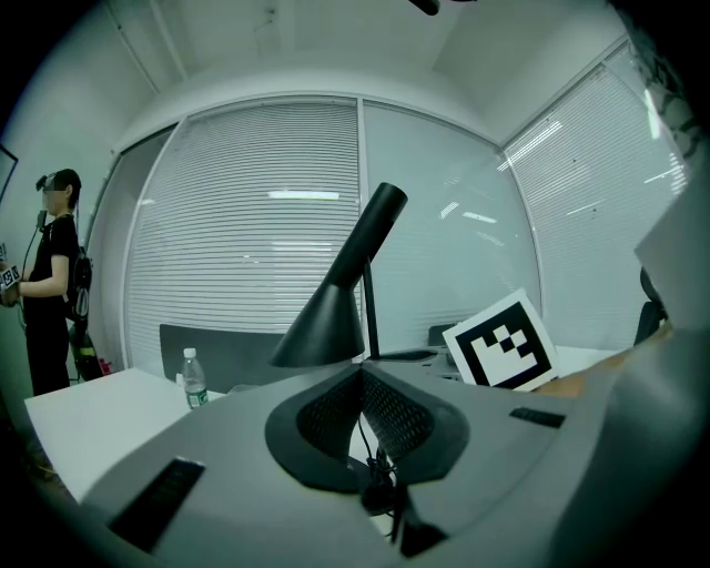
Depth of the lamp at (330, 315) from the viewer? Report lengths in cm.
19.7 centimeters
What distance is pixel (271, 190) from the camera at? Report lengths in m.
0.603 meters
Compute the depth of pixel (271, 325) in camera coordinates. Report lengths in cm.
55.3 centimeters
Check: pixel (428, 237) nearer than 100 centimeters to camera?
yes
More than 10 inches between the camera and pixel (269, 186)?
yes
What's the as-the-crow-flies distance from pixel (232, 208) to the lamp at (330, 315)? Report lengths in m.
0.701 meters
